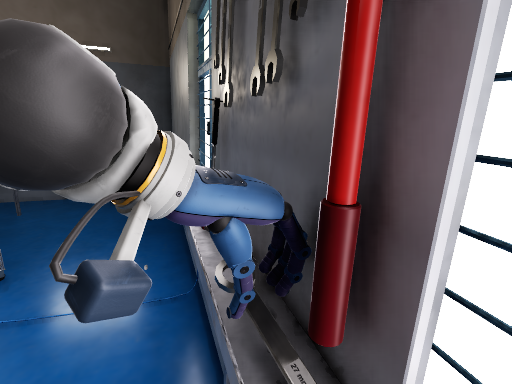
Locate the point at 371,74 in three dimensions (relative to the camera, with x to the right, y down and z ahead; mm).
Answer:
(75, -77, 189)

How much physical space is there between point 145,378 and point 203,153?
160.4 cm

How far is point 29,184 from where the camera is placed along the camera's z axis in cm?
14.4

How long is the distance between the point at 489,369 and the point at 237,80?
25.10 inches

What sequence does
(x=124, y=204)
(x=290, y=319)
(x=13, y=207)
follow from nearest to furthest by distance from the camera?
(x=124, y=204) < (x=290, y=319) < (x=13, y=207)

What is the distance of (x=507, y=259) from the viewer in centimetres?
40.2

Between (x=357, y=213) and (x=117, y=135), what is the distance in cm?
16.5

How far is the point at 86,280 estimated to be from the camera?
0.106 metres

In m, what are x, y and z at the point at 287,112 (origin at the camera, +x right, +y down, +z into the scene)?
(0.040, -0.102, 0.373)

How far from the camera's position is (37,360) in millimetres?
1730

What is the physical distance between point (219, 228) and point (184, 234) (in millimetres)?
3507

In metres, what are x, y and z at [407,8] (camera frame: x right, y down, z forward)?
(0.101, -0.122, 0.194)

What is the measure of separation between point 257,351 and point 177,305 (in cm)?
215.9

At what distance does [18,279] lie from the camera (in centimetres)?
252.6

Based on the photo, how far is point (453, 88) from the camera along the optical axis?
0.167 metres

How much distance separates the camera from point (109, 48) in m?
4.376

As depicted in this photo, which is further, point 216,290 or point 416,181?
point 216,290

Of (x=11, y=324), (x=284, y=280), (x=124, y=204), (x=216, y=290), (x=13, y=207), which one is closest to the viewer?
(x=124, y=204)

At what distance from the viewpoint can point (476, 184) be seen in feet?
1.430

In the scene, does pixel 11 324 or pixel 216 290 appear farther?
pixel 11 324

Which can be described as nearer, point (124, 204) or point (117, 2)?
point (124, 204)

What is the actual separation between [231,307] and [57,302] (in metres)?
2.587

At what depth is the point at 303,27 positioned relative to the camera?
0.324 metres
